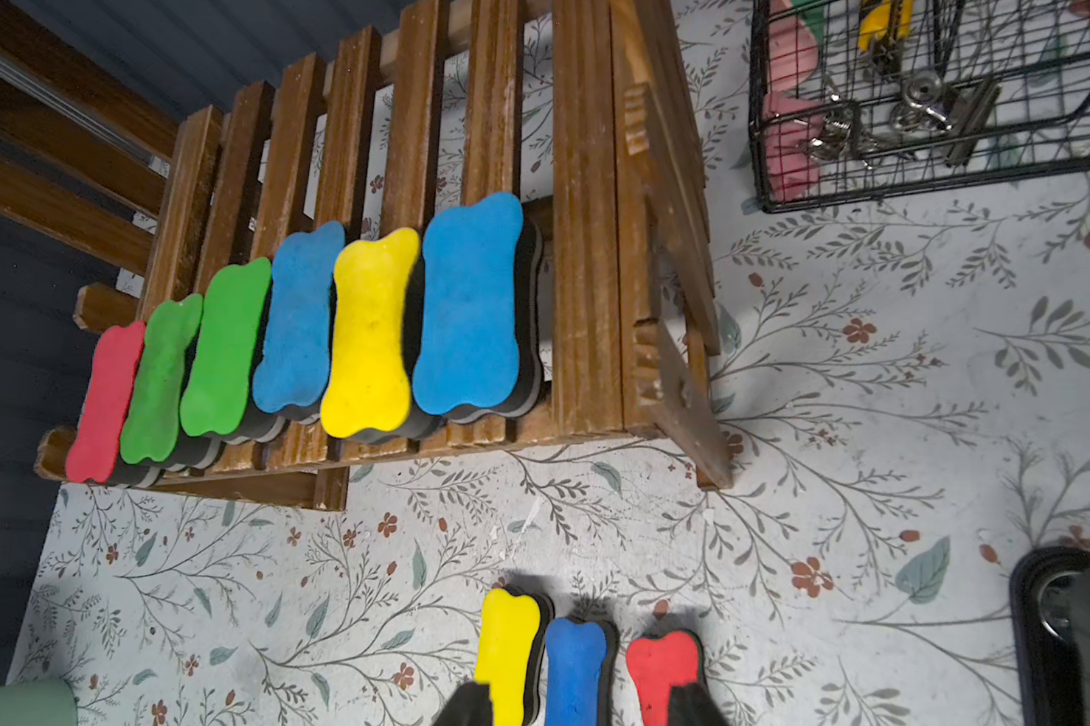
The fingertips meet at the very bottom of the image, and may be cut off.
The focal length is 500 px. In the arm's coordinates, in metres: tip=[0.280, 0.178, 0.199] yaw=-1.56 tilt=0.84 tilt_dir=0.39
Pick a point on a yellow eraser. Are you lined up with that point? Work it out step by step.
Yellow eraser: pixel (514, 623)
Where the gripper would land if lowered straight down: (722, 634)
Offset right in the picture ≈ -0.116 m
Offset up in the picture ≈ 0.002 m
Picture right, in the arm's axes = (cos(yaw), sin(yaw)) = (cos(-1.56), sin(-1.56)) = (0.011, -1.000)
Picture up, in the arm's axes = (-sin(yaw), cos(yaw)) = (1.000, 0.011)
Move = offset right · picture right + offset up · picture up = -0.116 · (0.011, -1.000) + 0.002 · (1.000, 0.011) = (0.001, 0.116) m
Goal = tip + move = (0.280, 0.178) + (0.001, 0.116) = (0.281, 0.294) m
Distance to move = √(0.001² + 0.116²) = 0.116 m
Lined up (within 0.02 m)? 0.116 ≥ 0.02, so no
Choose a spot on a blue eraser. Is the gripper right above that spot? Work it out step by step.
Blue eraser: pixel (293, 371)
Where the gripper would land if lowered straight down: (722, 634)
Offset right in the picture ≈ -0.128 m
Offset up in the picture ≈ 0.092 m
Picture right, in the arm's axes = (cos(yaw), sin(yaw)) = (cos(-1.56), sin(-1.56)) = (0.011, -1.000)
Picture up, in the arm's axes = (-sin(yaw), cos(yaw)) = (1.000, 0.011)
Move = offset right · picture right + offset up · picture up = -0.128 · (0.011, -1.000) + 0.092 · (1.000, 0.011) = (0.091, 0.129) m
Goal = tip + move = (0.280, 0.178) + (0.091, 0.129) = (0.371, 0.307) m
Distance to move = √(0.091² + 0.129²) = 0.158 m
Lined up (within 0.02 m)? 0.158 ≥ 0.02, so no
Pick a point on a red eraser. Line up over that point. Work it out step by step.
Red eraser: pixel (91, 457)
Where the gripper would land if lowered straight down: (722, 634)
Offset right in the picture ≈ -0.247 m
Offset up in the picture ≈ 0.071 m
Picture right, in the arm's axes = (cos(yaw), sin(yaw)) = (cos(-1.56), sin(-1.56)) = (0.011, -1.000)
Picture up, in the arm's axes = (-sin(yaw), cos(yaw)) = (1.000, 0.011)
Move = offset right · picture right + offset up · picture up = -0.247 · (0.011, -1.000) + 0.071 · (1.000, 0.011) = (0.068, 0.248) m
Goal = tip + move = (0.280, 0.178) + (0.068, 0.248) = (0.348, 0.426) m
Distance to move = √(0.068² + 0.248²) = 0.257 m
Already lined up (within 0.02 m)? 0.257 ≥ 0.02, so no
